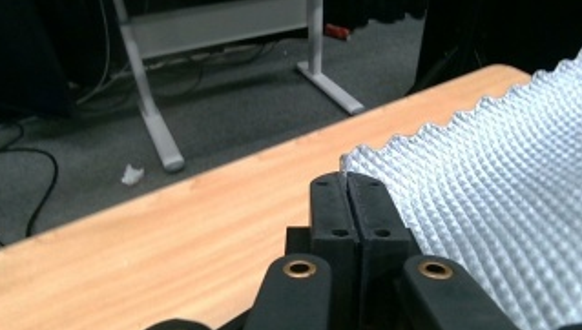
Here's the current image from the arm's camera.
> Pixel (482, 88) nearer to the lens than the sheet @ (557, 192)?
No
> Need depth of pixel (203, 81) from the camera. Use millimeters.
1832 mm
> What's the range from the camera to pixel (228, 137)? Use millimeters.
1503 mm
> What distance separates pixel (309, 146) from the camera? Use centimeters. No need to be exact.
42 cm
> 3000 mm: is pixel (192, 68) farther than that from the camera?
No
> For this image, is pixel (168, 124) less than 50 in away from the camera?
No
